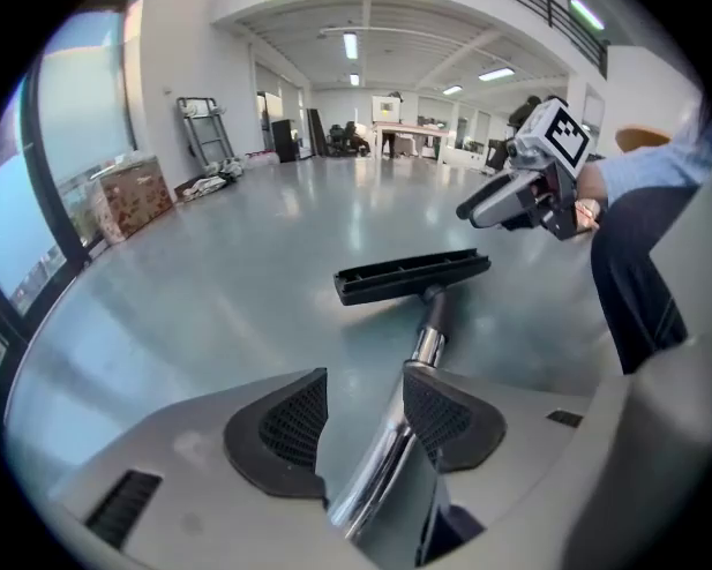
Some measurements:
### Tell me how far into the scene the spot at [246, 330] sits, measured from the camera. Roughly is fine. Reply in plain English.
24 centimeters from the camera.

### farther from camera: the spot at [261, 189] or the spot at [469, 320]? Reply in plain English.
The farther one is the spot at [261, 189].

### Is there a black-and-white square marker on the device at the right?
Yes, there is

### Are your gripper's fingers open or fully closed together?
Open, with a gap between them

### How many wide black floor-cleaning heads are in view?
One

